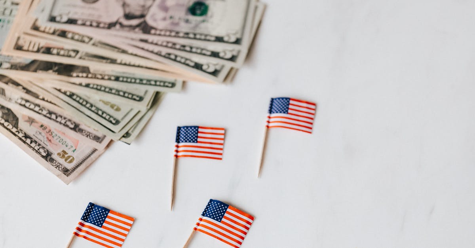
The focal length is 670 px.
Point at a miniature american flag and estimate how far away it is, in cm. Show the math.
Location: (103, 226)
Endpoints: (78, 222), (128, 231)
Apparent size = √((128 − 78)² + (231 − 222)²) = 51 px
True size ≈ 3.5 cm
Depth = focal length × true size / apparent size = 670 × 3.5 / 51 = 46.0 cm
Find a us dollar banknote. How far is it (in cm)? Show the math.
Location: (107, 92)
Endpoints: (38, 80), (152, 99)
Apparent size = √((152 − 38)² + (99 − 80)²) = 116 px
True size ≈ 8.4 cm
Depth = focal length × true size / apparent size = 670 × 8.4 / 116 = 48.5 cm
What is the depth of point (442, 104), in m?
0.491
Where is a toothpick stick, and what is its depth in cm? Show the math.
Location: (173, 182)
Endpoints: (171, 210), (175, 156)
Apparent size = √((175 − 171)² + (210 − 156)²) = 54 px
True size ≈ 3.8 cm
Depth = focal length × true size / apparent size = 670 × 3.8 / 54 = 47.1 cm
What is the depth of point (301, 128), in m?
0.482
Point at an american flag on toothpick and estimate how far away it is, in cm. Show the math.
Location: (196, 146)
Endpoints: (170, 209), (215, 127)
Apparent size = √((215 − 170)² + (209 − 127)²) = 94 px
True size ≈ 6.7 cm
Depth = focal length × true size / apparent size = 670 × 6.7 / 94 = 47.8 cm
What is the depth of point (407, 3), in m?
0.510
